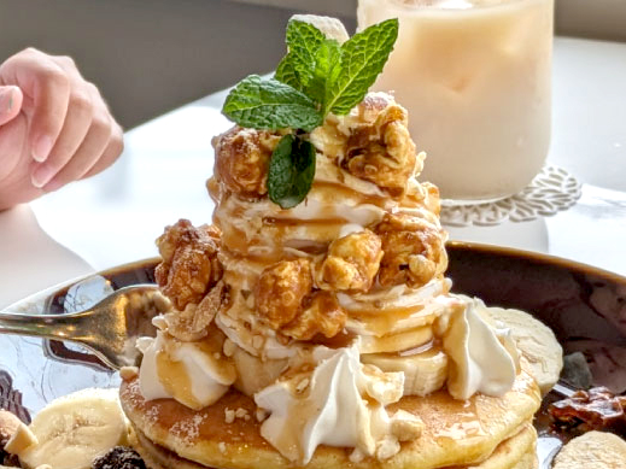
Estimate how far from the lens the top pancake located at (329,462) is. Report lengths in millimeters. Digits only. 460
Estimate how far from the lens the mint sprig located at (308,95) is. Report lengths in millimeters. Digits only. 476
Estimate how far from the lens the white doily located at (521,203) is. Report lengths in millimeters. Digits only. 742
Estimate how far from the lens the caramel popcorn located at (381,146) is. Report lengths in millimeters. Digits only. 466
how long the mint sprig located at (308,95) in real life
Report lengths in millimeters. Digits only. 58
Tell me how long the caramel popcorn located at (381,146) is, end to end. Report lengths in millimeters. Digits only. 27
